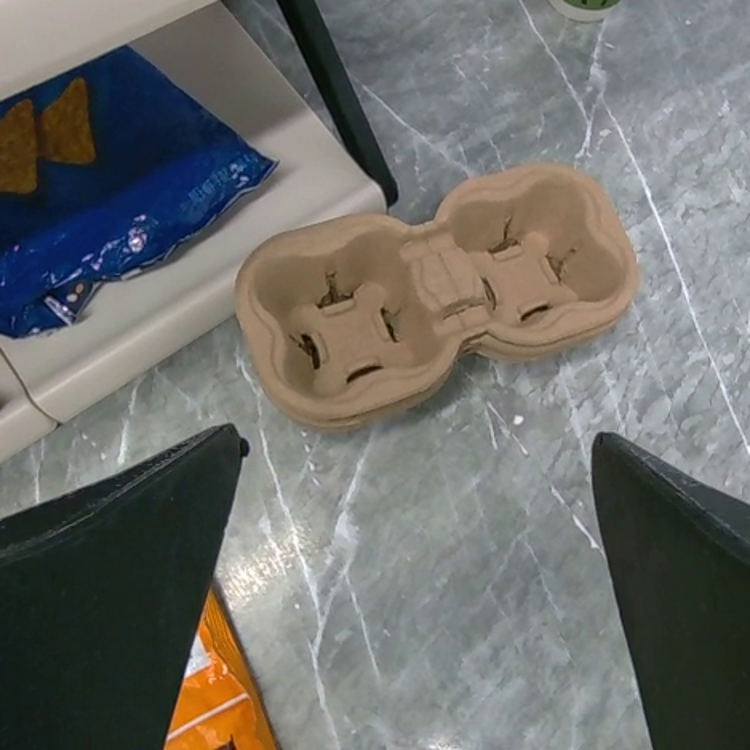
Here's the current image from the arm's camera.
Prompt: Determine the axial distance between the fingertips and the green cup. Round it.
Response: 43 centimetres

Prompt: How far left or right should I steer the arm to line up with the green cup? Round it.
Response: 11 centimetres right

